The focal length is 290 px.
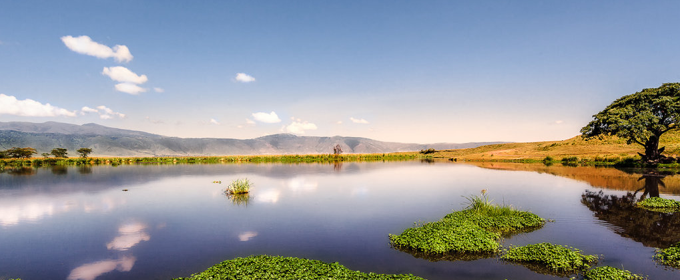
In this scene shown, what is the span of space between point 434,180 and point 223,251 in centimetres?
2805

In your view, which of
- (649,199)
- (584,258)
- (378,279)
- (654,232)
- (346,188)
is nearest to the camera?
(378,279)

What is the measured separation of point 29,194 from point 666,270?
4118cm

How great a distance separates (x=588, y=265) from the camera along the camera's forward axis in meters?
9.71

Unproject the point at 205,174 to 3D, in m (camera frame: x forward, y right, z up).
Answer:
(45.16, -19.75, -5.21)

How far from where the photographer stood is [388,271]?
10064 millimetres

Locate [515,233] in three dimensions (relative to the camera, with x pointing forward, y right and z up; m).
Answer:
(13.85, 8.60, -4.57)

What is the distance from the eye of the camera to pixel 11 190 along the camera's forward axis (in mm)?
28938

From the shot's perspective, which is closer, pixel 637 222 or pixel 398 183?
pixel 637 222

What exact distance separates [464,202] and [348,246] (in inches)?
487

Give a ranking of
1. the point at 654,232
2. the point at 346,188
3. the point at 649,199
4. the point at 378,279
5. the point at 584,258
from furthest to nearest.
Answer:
1. the point at 346,188
2. the point at 649,199
3. the point at 654,232
4. the point at 584,258
5. the point at 378,279

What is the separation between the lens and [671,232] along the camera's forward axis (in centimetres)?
1316

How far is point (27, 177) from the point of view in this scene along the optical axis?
4151 centimetres

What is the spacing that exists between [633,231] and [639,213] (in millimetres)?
4950

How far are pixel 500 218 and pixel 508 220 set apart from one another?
1.32ft

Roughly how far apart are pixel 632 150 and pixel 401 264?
3366 inches

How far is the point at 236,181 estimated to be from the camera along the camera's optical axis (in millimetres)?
28545

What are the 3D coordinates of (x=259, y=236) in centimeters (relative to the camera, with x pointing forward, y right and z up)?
(1452, -384, -467)

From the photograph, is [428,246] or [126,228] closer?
[428,246]

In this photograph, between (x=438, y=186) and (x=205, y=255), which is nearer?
(x=205, y=255)

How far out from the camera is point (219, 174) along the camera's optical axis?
46.0m

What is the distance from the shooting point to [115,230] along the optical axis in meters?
15.8

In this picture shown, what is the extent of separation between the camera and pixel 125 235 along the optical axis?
1501cm
